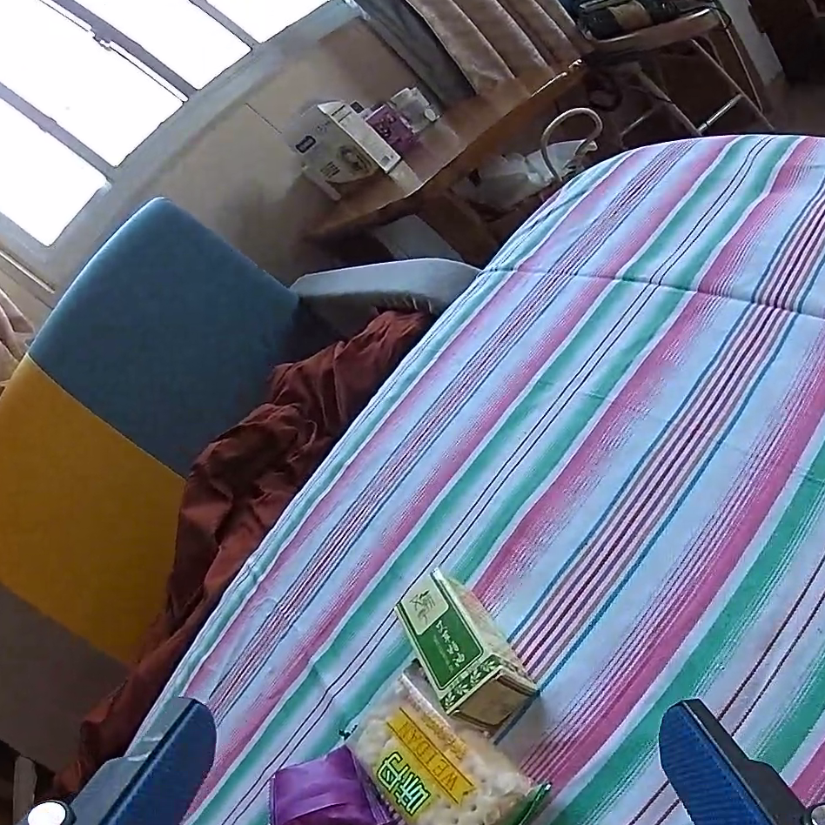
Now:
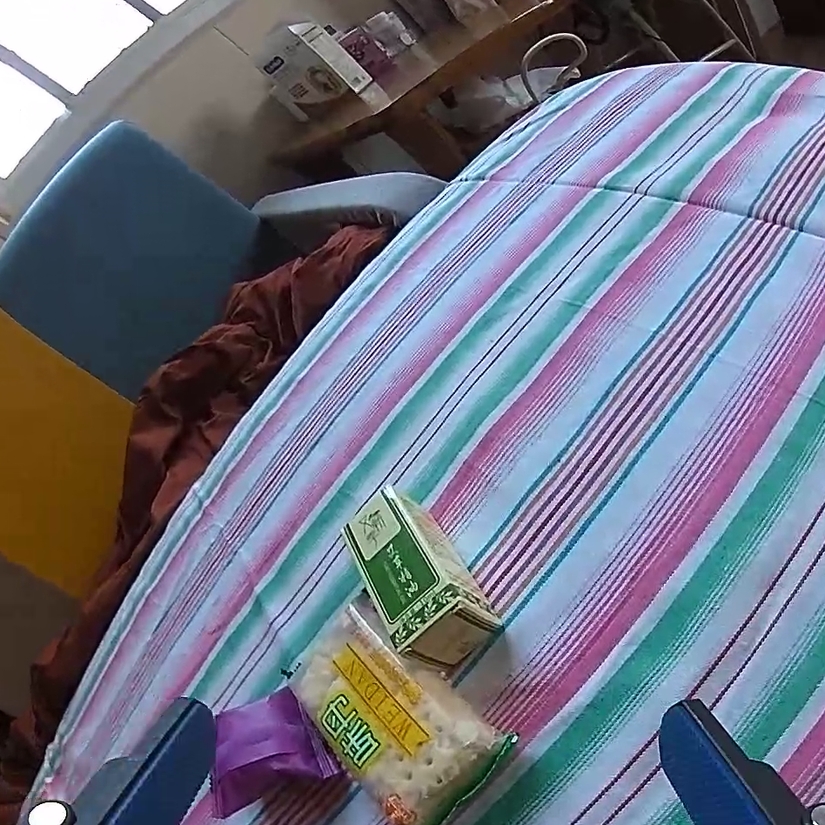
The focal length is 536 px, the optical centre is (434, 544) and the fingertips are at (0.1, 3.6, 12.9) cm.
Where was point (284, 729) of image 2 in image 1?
[341, 783]
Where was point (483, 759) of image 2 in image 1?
[520, 805]
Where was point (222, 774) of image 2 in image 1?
[282, 823]
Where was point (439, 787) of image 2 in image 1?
out of view
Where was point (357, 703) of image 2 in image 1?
[409, 759]
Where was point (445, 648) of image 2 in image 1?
[487, 710]
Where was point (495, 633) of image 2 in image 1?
[531, 696]
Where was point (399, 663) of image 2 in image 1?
[446, 724]
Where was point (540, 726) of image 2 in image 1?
[571, 775]
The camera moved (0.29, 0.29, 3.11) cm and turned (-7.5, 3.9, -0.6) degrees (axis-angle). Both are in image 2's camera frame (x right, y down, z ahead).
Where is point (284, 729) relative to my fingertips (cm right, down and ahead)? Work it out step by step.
Same point in image 1: (341, 783)
Lens distortion: too large to triangulate
Depth: about 22.0 cm
Right of the camera: about -6.6 cm
Down from the camera: about 8.2 cm
From the fingertips = (right, down, depth) - fingertips = (-6.6, 8.2, 22.0) - (0.1, 3.6, 12.9) = (-6.7, 4.6, 9.1) cm
Between the fingers? no
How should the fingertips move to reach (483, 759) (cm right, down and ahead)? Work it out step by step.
Same point in image 1: (520, 805)
Lens distortion: too large to triangulate
Depth: about 16.9 cm
Right of the camera: about 1.6 cm
Down from the camera: about 7.2 cm
From the fingertips = (right, down, depth) - fingertips = (1.6, 7.2, 16.9) - (0.1, 3.6, 12.9) = (1.5, 3.6, 4.0) cm
Between the fingers? no
